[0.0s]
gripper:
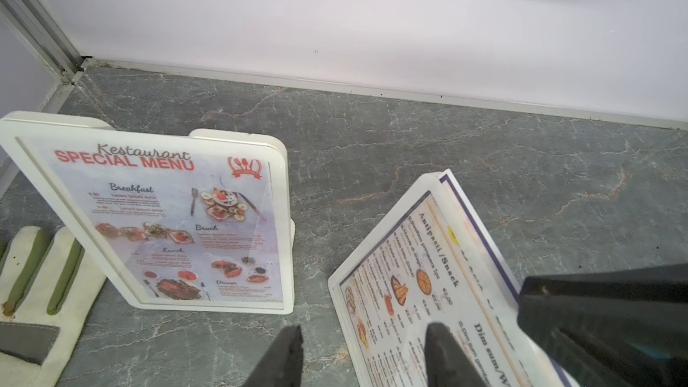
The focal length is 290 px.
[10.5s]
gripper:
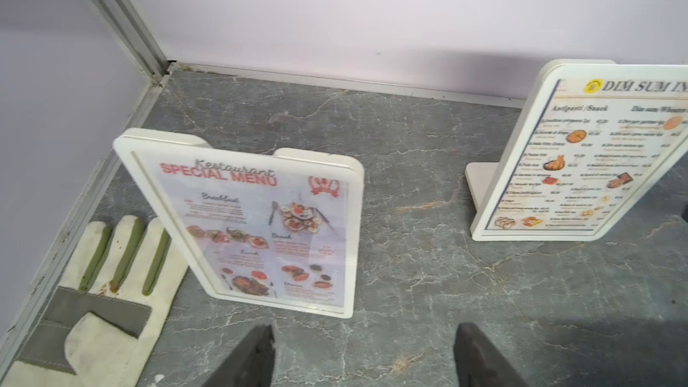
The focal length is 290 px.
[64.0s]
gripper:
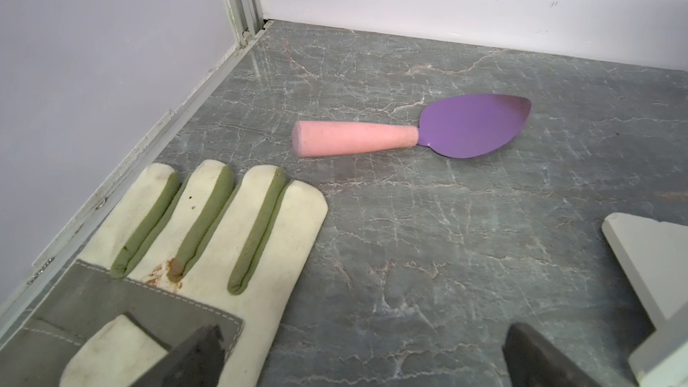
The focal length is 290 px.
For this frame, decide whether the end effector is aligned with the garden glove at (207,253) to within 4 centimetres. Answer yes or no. no
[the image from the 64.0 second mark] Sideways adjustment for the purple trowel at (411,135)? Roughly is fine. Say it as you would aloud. right: five centimetres
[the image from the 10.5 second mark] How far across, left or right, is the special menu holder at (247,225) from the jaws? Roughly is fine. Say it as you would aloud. left: nine centimetres
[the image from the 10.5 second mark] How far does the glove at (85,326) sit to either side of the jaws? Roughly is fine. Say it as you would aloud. left: thirty centimetres
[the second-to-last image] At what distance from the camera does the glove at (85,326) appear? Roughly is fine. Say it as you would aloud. thirty-two centimetres
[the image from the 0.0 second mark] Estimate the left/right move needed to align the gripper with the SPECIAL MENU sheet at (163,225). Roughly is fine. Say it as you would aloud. left: fifteen centimetres
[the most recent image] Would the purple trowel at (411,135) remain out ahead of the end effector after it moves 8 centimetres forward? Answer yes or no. yes
